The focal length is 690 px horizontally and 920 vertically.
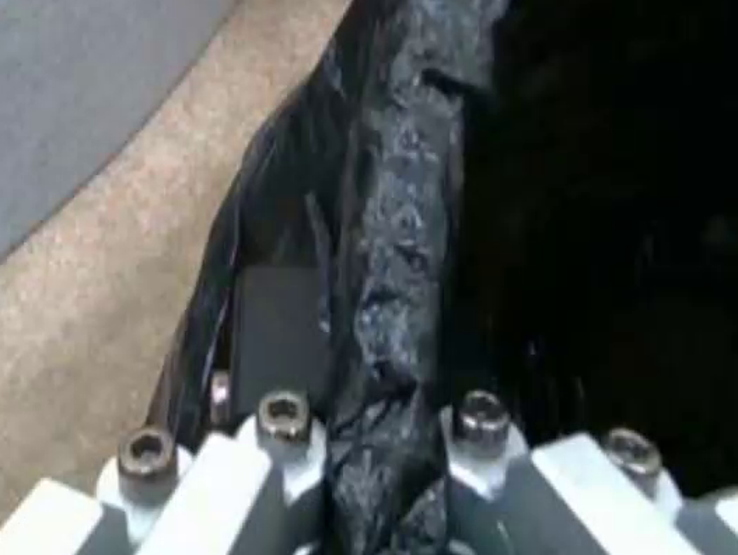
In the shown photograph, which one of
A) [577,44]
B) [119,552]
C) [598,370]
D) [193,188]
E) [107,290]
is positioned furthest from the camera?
[193,188]

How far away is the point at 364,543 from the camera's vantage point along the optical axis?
0.299ft

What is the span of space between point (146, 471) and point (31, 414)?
0.401 metres

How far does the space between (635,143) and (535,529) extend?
0.502ft

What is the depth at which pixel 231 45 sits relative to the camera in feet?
2.104

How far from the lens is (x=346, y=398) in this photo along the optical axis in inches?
3.82

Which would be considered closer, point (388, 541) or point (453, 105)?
point (388, 541)

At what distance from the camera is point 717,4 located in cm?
19.9

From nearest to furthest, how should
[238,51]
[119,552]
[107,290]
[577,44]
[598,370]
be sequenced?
[119,552], [577,44], [598,370], [107,290], [238,51]

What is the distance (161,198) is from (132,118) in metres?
0.058

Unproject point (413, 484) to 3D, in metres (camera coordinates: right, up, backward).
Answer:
(0.006, -0.021, -0.095)

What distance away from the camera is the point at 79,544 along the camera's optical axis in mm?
73

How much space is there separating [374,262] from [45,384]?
410 mm

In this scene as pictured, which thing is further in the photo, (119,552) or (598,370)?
(598,370)

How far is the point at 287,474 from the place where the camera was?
95 mm

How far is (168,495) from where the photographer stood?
8.9 centimetres

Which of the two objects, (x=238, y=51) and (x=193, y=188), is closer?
(x=193, y=188)

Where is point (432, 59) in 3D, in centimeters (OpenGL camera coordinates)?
(1.0, 2.8, -11.7)

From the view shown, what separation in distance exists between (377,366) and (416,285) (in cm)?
1.2

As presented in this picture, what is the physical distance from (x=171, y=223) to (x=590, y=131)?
393 mm

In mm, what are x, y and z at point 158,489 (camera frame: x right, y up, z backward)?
(-28, -21, -88)

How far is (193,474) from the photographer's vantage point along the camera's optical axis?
8.4 cm

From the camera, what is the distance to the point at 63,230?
1.647 ft
